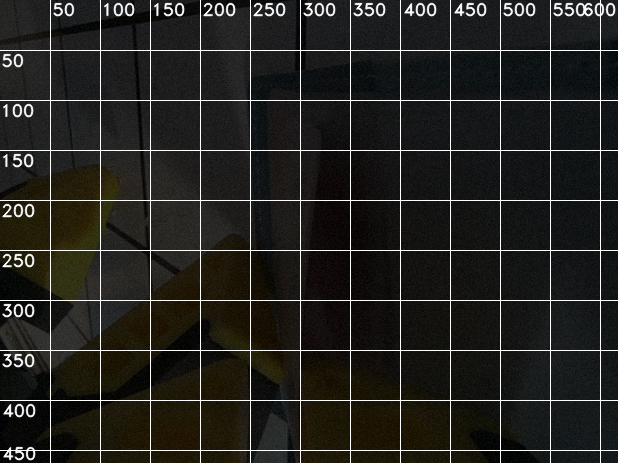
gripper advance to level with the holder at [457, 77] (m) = 0.02
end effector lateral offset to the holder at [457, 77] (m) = right by 0.03
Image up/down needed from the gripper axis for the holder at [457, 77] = up
